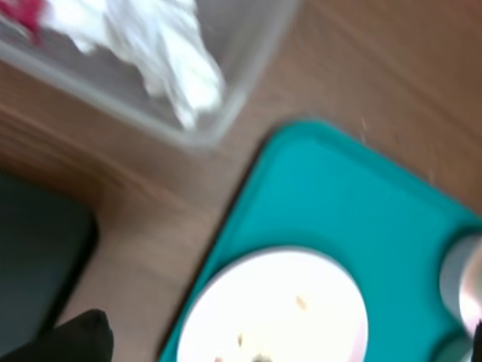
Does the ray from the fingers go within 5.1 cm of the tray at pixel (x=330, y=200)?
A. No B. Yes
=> A
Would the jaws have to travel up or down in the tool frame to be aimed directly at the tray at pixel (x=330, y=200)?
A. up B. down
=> B
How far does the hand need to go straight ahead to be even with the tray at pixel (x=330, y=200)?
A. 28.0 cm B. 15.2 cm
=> A
